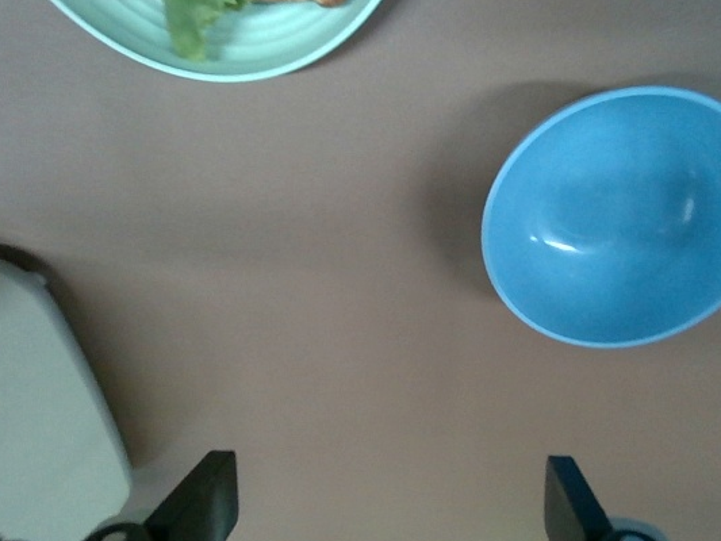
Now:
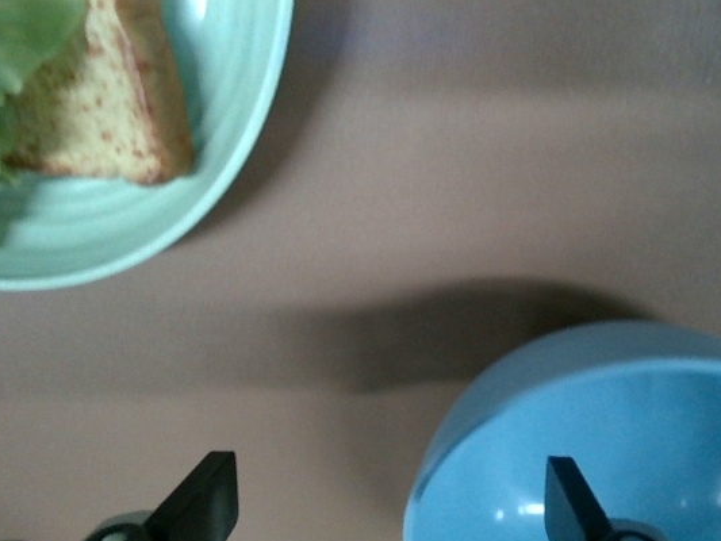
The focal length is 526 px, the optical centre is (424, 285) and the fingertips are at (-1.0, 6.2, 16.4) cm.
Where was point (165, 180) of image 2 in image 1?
[336, 3]
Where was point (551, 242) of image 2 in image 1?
[573, 51]
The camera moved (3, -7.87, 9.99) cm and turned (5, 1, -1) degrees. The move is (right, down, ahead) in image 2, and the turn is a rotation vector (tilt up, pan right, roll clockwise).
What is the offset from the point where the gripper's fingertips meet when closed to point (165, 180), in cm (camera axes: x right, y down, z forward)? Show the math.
Same point in image 1: (336, 3)
Lens distortion: small
With the camera's turn undone = (336, 3) rotated by (-5, -1, 1) degrees = (335, 57)
Disparity in x = 335 - 165 = 170 px
Pixels from centre = 335 - 424 = -89 px
Depth = (focal length · move right - pixels from centre · move ahead) / disparity = (526 · 3 - (-89) · 9.99) / 170 = (1578 - (-889.11)) / 170 = 2467.11 / 170 = 14.5 cm
Right of the camera = (x - centre x) · depth / focal length = (165 - 424) · 14.5 / 526 = -7.1 cm
Down from the camera = (y - centre y) · depth / focal length = (180 - 285) · 14.5 / 526 = -2.9 cm
Offset = (right, down, depth) - fingertips = (-7.1, -2.9, 14.5) - (-1.0, 6.2, 16.4) = (-6.1, -9.1, -1.9) cm
If I closed now, would that point be between the fingertips? no
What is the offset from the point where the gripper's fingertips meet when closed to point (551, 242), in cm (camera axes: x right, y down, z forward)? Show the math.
Same point in image 1: (573, 51)
Lens distortion: small
With the camera's turn undone = (573, 51) rotated by (-5, -1, 1) degrees = (562, 107)
Disparity in y = 107 - 242 = -135 px
Pixels from centre = 107 - 285 = -178 px
Depth = (focal length · move down - pixels from centre · move ahead) / disparity = (526 · (-7.87) - (-178) · 9.99) / (-135) = (-4139.62 - (-1778.22)) / (-135) = -2361.4 / (-135) = 17.5 cm
Right of the camera = (x - centre x) · depth / focal length = (551 - 424) · 17.5 / 526 = 4.2 cm
Down from the camera = (y - centre y) · depth / focal length = (242 - 285) · 17.5 / 526 = -1.4 cm
Offset = (right, down, depth) - fingertips = (4.2, -1.4, 17.5) - (-1.0, 6.2, 16.4) = (5.2, -7.6, 1.1) cm
If I closed now, would that point be between the fingertips? no
